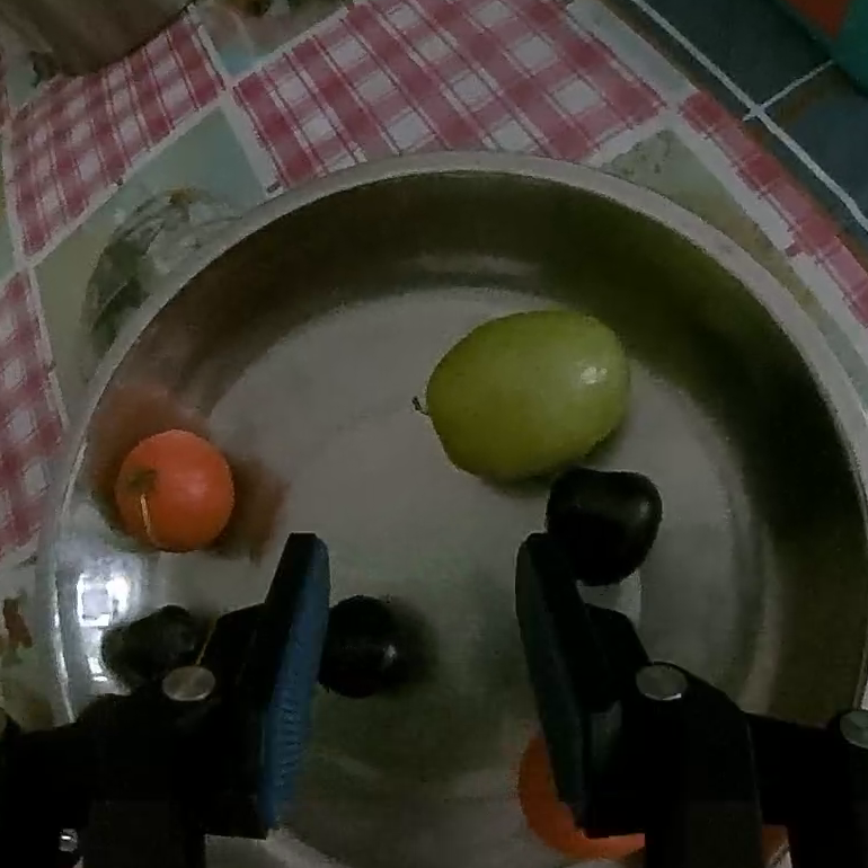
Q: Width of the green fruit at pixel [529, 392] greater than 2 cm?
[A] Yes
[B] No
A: A
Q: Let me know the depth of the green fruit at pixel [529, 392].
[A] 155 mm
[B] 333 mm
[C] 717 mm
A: A
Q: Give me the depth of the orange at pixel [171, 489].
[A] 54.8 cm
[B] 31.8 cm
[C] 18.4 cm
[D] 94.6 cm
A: C
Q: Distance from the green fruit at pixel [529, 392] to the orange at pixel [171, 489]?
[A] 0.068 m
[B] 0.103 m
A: B
